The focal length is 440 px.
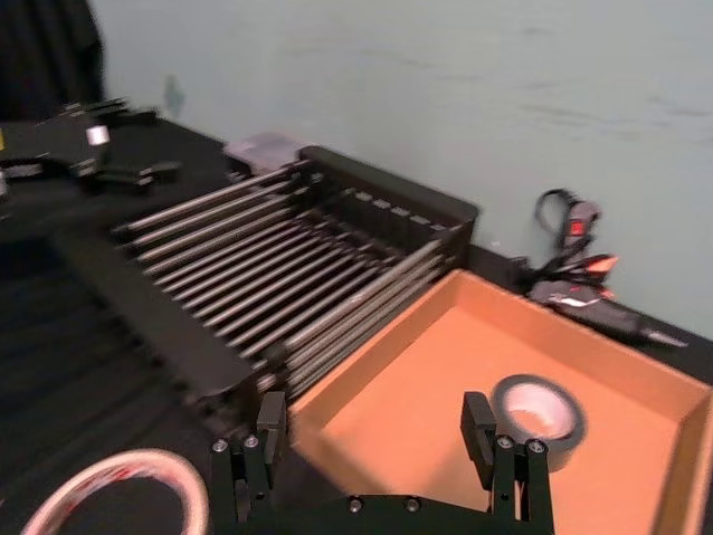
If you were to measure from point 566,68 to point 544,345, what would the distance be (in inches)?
9.14

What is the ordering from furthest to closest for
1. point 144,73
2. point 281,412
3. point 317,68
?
point 144,73
point 317,68
point 281,412

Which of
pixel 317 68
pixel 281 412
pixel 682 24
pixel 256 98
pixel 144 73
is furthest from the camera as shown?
pixel 144 73

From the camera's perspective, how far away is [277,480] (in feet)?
0.873

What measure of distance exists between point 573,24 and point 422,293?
0.811ft

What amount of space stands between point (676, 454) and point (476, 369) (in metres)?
0.137

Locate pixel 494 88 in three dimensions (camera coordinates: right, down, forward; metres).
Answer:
(0.130, -0.169, 0.414)

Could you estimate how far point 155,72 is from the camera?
0.815 meters

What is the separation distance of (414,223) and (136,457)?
0.286 metres

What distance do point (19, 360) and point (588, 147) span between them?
1.630 feet

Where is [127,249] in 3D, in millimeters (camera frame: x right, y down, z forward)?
(-189, -15, 363)

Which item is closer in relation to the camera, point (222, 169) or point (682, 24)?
point (682, 24)

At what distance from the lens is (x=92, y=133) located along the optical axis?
36.4 cm

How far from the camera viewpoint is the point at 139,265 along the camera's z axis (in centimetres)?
37.8

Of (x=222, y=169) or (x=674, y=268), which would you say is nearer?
(x=674, y=268)

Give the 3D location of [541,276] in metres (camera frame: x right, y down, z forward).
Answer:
(0.166, 0.008, 0.394)

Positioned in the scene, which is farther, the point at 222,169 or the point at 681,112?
the point at 222,169

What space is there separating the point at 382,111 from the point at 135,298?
1.166ft

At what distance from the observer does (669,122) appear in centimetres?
33.5

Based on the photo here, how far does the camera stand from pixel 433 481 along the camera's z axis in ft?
0.882

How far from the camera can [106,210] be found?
0.538 meters

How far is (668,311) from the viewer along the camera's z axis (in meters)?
0.396

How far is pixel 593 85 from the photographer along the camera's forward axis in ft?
1.176
